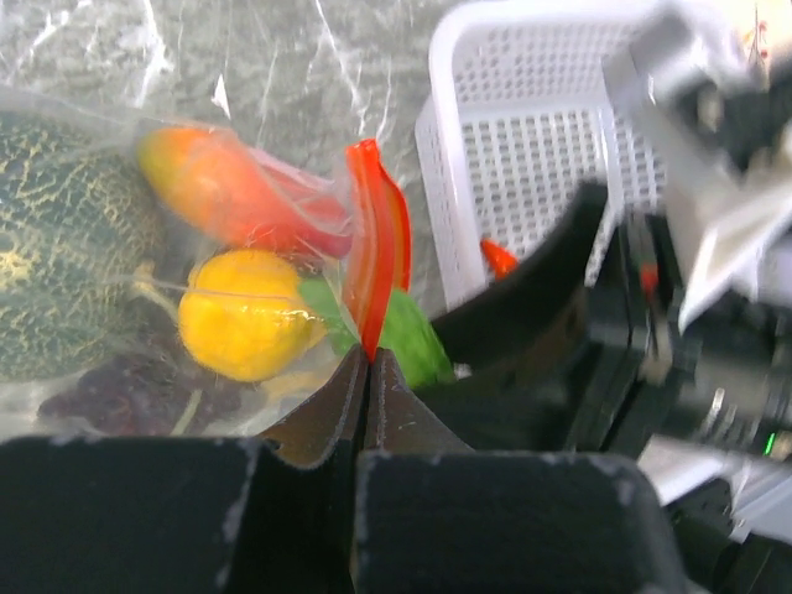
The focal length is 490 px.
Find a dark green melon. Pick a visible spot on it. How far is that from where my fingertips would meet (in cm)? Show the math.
Where the fingertips would meet: at (375, 357), depth ≈ 14.9 cm
Dark green melon: at (81, 225), depth ≈ 25.2 cm
Forward = object depth - fingertip depth = 25.2 - 14.9 = 10.3 cm
Right of the fingertips ≈ -15.8 cm
Down from the fingertips ≈ -5.7 cm
Distance = √(forward² + right² + down²) = √(10.3² + (-15.8)² + (-5.7)²) = 19.7 cm
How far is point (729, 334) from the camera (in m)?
0.15
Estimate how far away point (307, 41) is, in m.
0.33
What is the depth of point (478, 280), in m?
0.28
